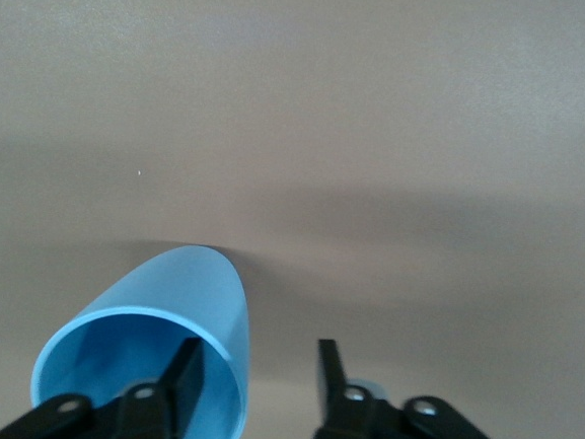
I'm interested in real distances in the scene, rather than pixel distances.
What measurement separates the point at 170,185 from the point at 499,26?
200 mm

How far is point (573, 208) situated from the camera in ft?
0.774

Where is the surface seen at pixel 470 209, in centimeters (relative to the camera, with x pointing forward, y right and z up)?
(23.4, 10.6, 0.6)

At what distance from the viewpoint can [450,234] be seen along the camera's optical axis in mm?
238

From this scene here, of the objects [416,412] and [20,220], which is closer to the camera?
[416,412]

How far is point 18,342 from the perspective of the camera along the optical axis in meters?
0.247

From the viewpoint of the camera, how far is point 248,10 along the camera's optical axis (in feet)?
0.669

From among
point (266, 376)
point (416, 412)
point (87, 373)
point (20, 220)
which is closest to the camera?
point (416, 412)

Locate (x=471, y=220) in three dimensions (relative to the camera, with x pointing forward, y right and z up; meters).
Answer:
(0.236, 0.108, -0.001)

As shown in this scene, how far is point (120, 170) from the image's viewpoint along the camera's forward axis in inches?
8.76

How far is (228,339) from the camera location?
14.3 centimetres

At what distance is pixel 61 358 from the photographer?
0.489 ft

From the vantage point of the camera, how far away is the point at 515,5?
0.207 m

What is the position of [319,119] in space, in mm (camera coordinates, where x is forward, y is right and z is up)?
(219, 15, 56)

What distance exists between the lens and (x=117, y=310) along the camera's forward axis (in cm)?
12.9

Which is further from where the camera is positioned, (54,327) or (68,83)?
(54,327)

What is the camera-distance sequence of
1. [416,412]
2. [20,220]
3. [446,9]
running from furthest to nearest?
[20,220], [446,9], [416,412]

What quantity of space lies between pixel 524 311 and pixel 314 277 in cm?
13.8

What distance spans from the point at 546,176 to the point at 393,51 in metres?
0.117

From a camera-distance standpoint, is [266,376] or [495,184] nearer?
[495,184]

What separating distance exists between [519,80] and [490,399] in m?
0.207

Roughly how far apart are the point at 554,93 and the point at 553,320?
14.3 centimetres

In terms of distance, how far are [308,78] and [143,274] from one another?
132 mm
